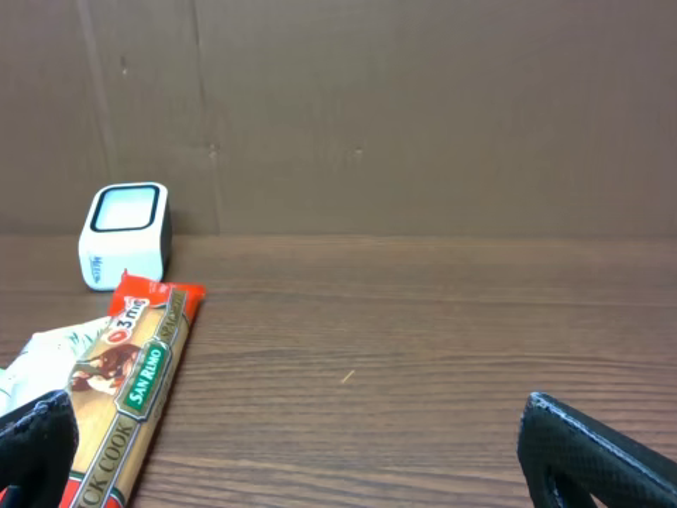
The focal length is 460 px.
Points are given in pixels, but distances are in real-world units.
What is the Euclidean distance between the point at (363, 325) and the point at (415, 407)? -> 11.2 centimeters
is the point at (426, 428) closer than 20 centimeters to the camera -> No
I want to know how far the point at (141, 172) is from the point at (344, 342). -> 39.0 centimeters
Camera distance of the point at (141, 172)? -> 61.6 centimeters
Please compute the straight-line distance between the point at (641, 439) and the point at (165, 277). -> 47.1 centimeters
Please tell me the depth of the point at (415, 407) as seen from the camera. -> 35.7 centimeters
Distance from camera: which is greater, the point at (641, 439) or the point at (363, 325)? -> The point at (363, 325)
